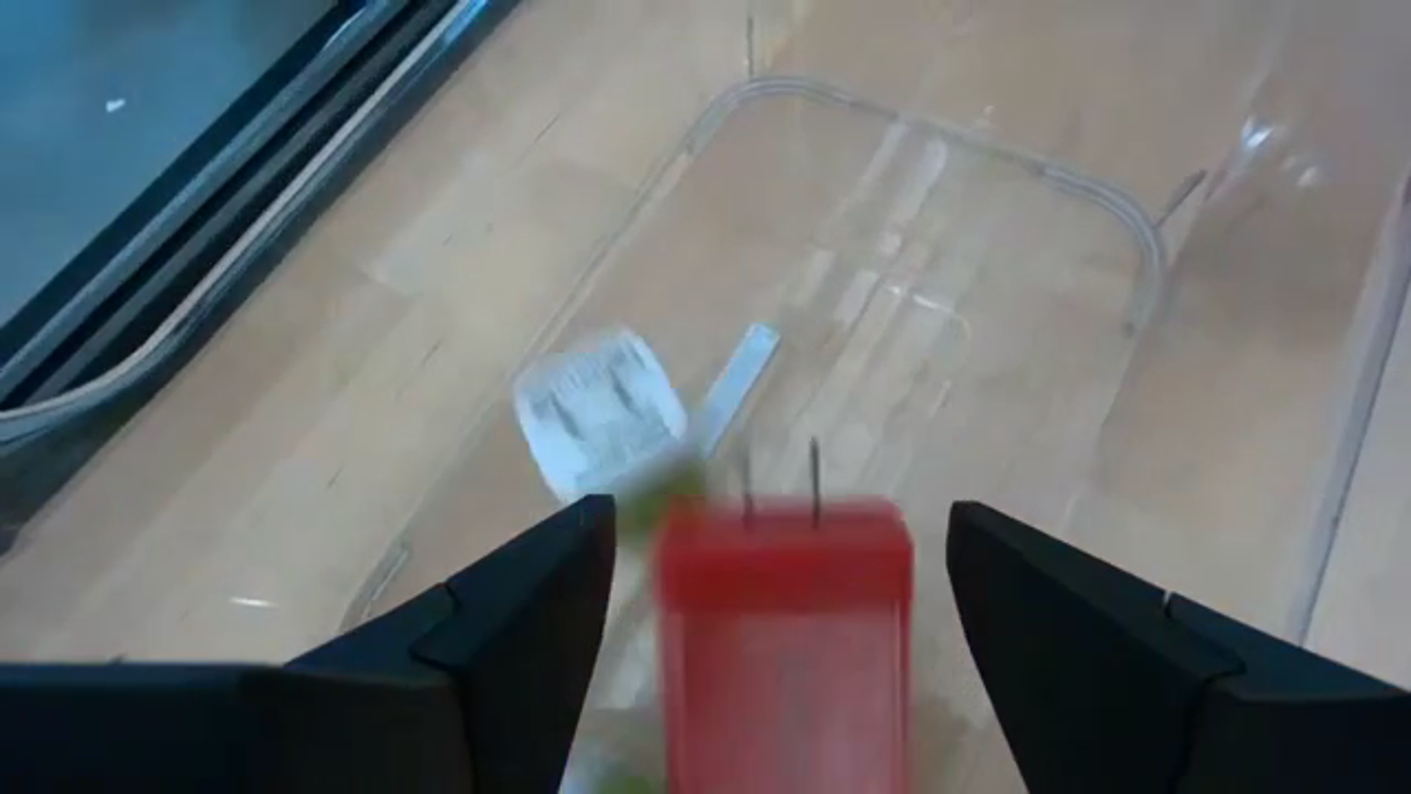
From the image, the width of the white block is estimated at 3.4 centimetres.
